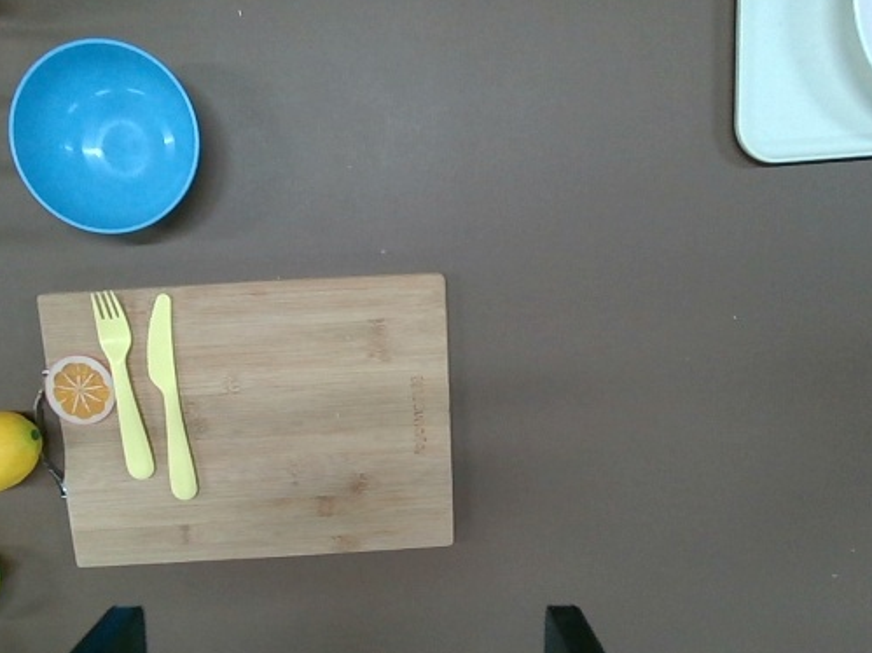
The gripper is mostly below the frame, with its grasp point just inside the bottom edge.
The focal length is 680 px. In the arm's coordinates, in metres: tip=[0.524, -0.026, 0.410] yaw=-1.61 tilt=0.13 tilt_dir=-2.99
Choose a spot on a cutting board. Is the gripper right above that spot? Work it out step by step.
Cutting board: at (317, 383)
Where the gripper would land: (365, 336)
Offset right in the image: about -0.042 m
Offset up in the image: about -0.039 m
Image right, in the arm's axes = (cos(yaw), sin(yaw)) = (cos(-1.61), sin(-1.61)) = (-0.039, -0.999)
Image up, in the arm's axes = (-sin(yaw), cos(yaw)) = (0.999, -0.039)
Move = offset right * image right + offset up * image up = -0.042 * (-0.039, -0.999) + (-0.039) * (0.999, -0.039) = (-0.037, 0.043) m
New position = tip + move = (0.524, -0.026) + (-0.037, 0.043) = (0.487, 0.017) m
Distance to move = sqrt((-0.037)^2 + 0.043^2) = 0.057 m
Lined up (within 0.02 m)? 0.057 >= 0.02, so no
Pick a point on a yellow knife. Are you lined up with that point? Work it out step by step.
Yellow knife: at (161, 341)
Where the gripper would land: (365, 336)
Offset right in the image: about -0.166 m
Offset up in the image: about 0.000 m
Image right, in the arm's axes = (cos(yaw), sin(yaw)) = (cos(-1.61), sin(-1.61)) = (-0.039, -0.999)
Image up, in the arm's axes = (-sin(yaw), cos(yaw)) = (0.999, -0.039)
Move = offset right * image right + offset up * image up = -0.166 * (-0.039, -0.999) + 0.000 * (0.999, -0.039) = (0.006, 0.166) m
New position = tip + move = (0.524, -0.026) + (0.006, 0.166) = (0.530, 0.140) m
Distance to move = sqrt(0.006^2 + 0.166^2) = 0.166 m
Lined up (within 0.02 m)? 0.166 >= 0.02, so no
